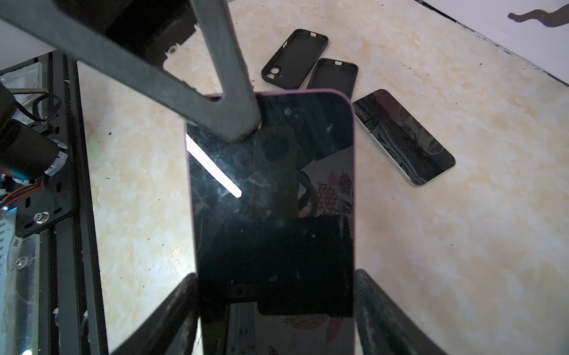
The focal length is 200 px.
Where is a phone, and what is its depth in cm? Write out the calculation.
Position in the image: (419, 157)
Opposite edges: (365, 96), (437, 176)
Apparent size = sqrt((437 - 365)^2 + (176 - 96)^2) = 108 px
Actual size ≈ 14.5 cm
Depth = focal length * actual size / apparent size = 200 * 14.5 / 108 = 26.9 cm
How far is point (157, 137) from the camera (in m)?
0.32
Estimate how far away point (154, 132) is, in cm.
32.4
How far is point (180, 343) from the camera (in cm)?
7.8
